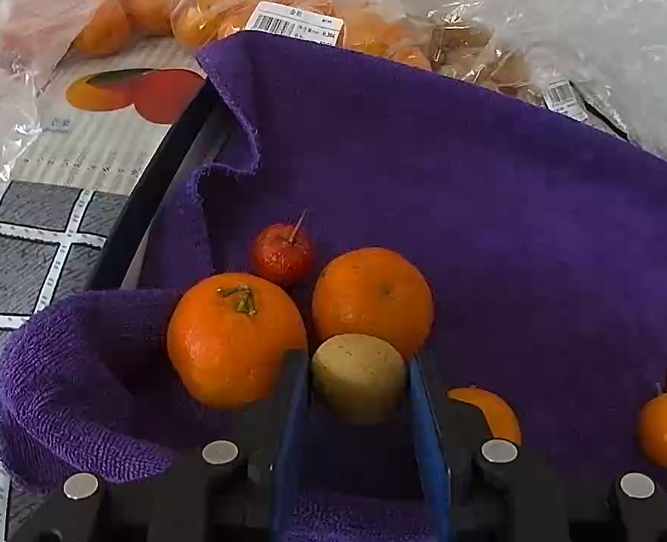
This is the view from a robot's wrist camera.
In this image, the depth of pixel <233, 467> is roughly 76mm.
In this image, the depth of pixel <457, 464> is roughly 76mm.
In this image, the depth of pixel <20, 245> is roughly 157mm.
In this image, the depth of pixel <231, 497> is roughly 73mm.
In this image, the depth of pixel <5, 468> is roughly 107mm.
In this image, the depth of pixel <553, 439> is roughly 154mm.
